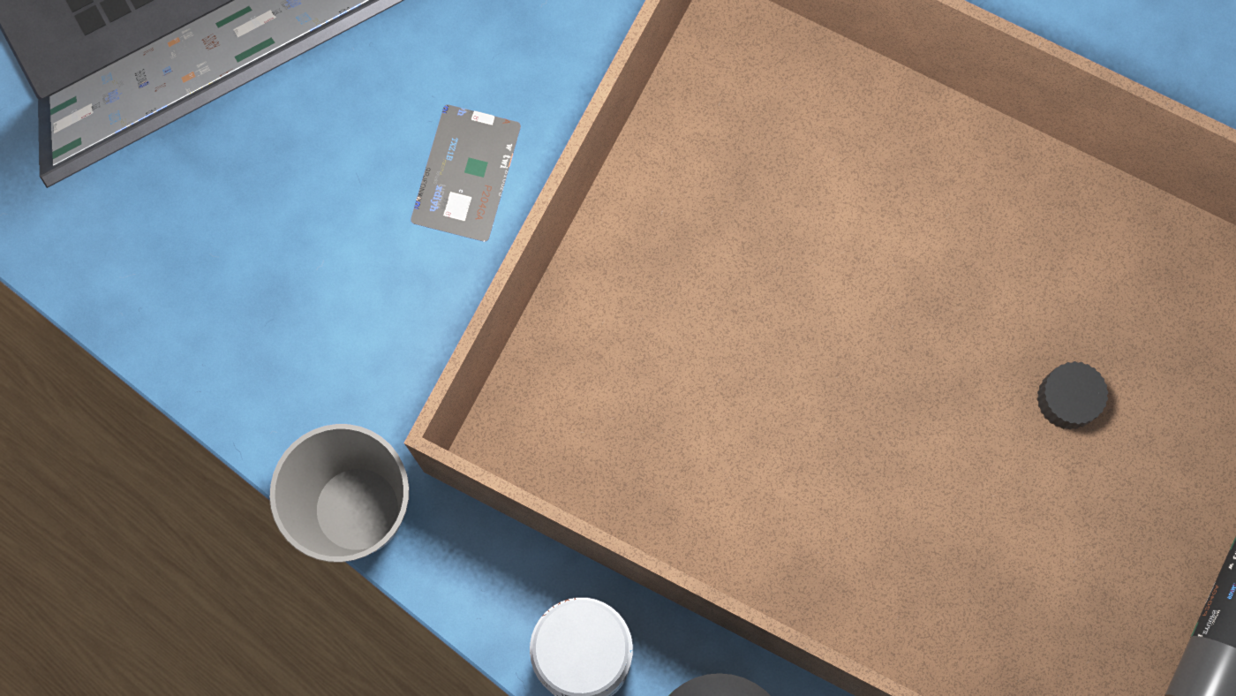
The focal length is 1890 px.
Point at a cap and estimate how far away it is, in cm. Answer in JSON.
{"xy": [1072, 395], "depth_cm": 120.5}
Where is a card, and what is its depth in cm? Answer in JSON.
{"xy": [465, 173], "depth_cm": 126.1}
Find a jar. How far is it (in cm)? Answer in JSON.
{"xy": [581, 648], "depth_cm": 108.1}
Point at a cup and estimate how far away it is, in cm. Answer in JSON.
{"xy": [339, 493], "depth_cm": 121.3}
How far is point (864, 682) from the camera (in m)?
1.08
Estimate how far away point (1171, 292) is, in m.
1.24
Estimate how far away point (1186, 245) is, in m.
1.25
